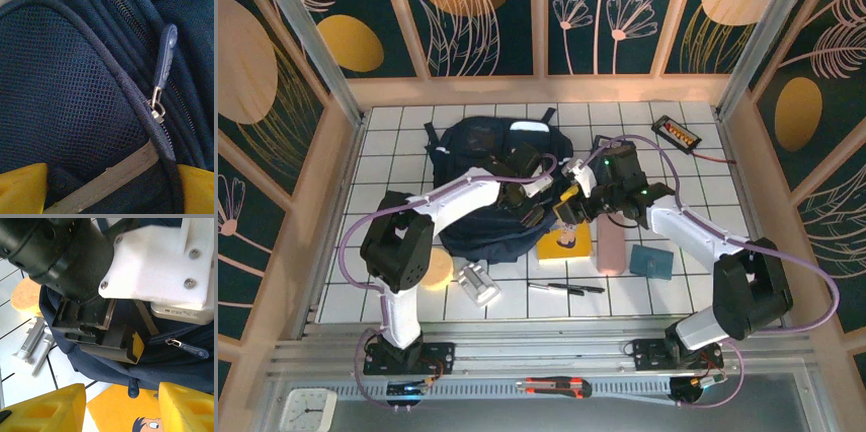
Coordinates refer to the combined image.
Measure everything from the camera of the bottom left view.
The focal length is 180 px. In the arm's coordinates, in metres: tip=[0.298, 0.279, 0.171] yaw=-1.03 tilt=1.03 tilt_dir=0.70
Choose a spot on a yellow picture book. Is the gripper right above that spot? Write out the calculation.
Yellow picture book: at (109, 418)
Spot straight below the gripper: (151, 415)
Offset right in the image ≈ -0.055 m
Offset up in the image ≈ -0.002 m
Image right, in the arm's axes = (cos(yaw), sin(yaw)) = (cos(-1.03), sin(-1.03)) = (0.515, -0.857)
Image up, in the arm's axes = (-sin(yaw), cos(yaw)) = (0.857, 0.515)
Move = offset right × image right + offset up × image up = -0.055 × (0.515, -0.857) + (-0.002) × (0.857, 0.515) = (-0.030, 0.046) m
Goal = tip + move = (0.298, 0.279) + (-0.030, 0.046) = (0.268, 0.325) m
Length of the move = √((-0.030)² + 0.046²) = 0.055 m
Lined up (within 0.02 m)? 0.055 ≥ 0.02, so no
